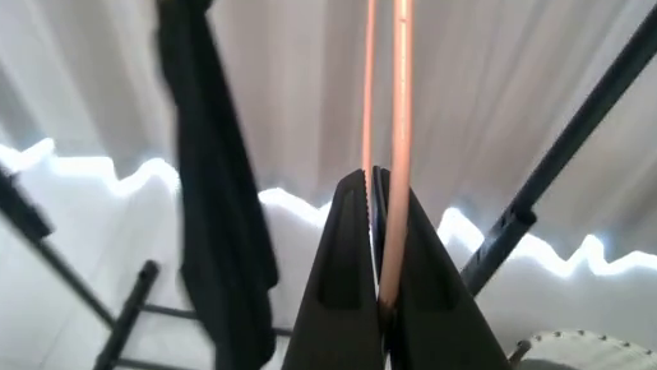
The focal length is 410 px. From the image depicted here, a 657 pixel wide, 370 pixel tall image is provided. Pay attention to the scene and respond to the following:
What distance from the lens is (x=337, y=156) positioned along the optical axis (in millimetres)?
1182

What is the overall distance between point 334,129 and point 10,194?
0.72 meters

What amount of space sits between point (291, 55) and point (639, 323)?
50.11 inches

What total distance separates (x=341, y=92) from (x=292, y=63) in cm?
13.9

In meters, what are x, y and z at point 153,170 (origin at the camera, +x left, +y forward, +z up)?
(0.567, 1.342, 0.047)

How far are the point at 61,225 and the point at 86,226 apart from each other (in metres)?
0.07

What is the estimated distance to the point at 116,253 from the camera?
1167mm

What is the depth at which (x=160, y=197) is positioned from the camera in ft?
4.22

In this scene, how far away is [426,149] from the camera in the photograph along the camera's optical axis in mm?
1123

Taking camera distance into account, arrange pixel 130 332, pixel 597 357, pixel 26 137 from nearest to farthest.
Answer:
pixel 597 357 → pixel 130 332 → pixel 26 137

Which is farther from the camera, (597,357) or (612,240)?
(612,240)

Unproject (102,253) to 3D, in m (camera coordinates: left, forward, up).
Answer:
(0.638, 1.161, -0.193)

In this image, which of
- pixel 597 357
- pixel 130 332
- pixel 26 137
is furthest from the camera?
pixel 26 137

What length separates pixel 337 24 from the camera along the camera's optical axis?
0.91 meters

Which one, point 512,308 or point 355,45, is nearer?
point 355,45

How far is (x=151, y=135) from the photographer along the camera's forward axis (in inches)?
54.44

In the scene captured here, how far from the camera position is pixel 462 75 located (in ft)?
3.19

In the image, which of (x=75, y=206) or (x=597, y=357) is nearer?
(x=597, y=357)

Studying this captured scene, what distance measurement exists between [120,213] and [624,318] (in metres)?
1.55

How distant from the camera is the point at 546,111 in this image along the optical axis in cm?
98.8

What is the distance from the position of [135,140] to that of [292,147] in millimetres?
567

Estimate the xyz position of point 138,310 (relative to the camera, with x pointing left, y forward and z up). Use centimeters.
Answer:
(50.1, 107.9, -33.1)

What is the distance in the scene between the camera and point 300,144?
47.06 inches
